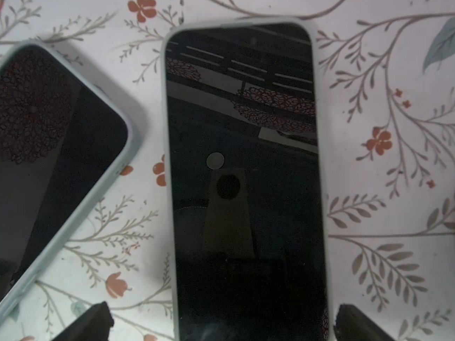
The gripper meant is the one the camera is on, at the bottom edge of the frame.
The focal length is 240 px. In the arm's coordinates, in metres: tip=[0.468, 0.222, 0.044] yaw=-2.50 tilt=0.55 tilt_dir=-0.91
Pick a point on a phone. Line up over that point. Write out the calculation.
Phone: at (244, 180)
Where the gripper would land: (226, 301)
Gap right in the image ≈ 0.009 m
Gap up in the image ≈ 0.056 m
Image right, in the arm's axes = (cos(yaw), sin(yaw)) = (cos(-2.50), sin(-2.50)) = (-0.801, -0.598)
Image up, in the arm's axes = (-sin(yaw), cos(yaw)) = (0.598, -0.801)
Move = gap right × image right + gap up × image up = 0.009 × (-0.801, -0.598) + 0.056 × (0.598, -0.801) = (0.026, -0.050) m
Target = tip + move = (0.468, 0.222) + (0.026, -0.050) = (0.494, 0.172) m
Distance to move = √(0.026² + (-0.050)²) = 0.056 m
Lined up before moving (within 0.02 m)? 0.056 ≥ 0.02, so no
